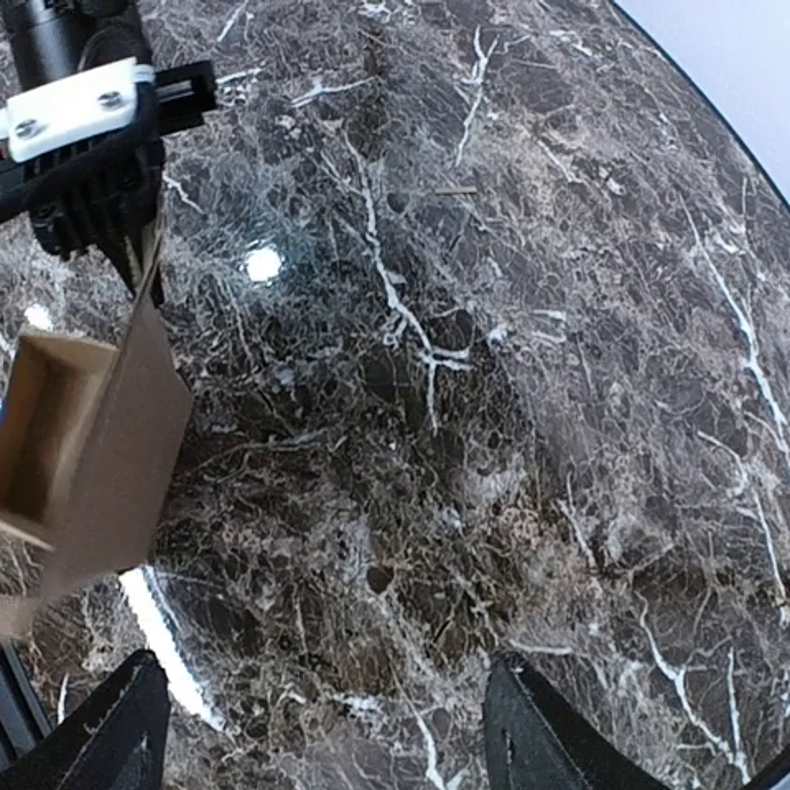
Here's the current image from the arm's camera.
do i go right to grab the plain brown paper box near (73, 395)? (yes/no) no
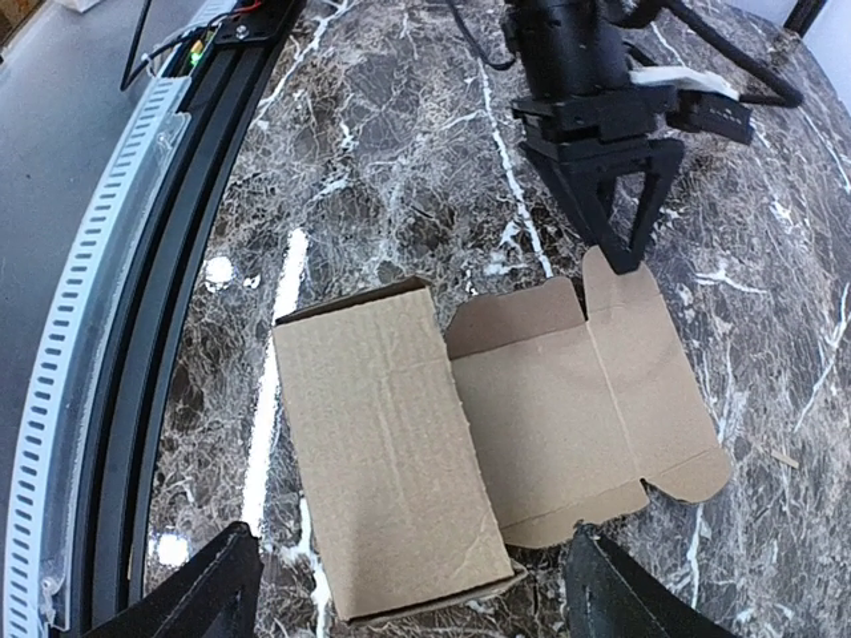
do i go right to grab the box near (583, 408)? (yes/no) yes
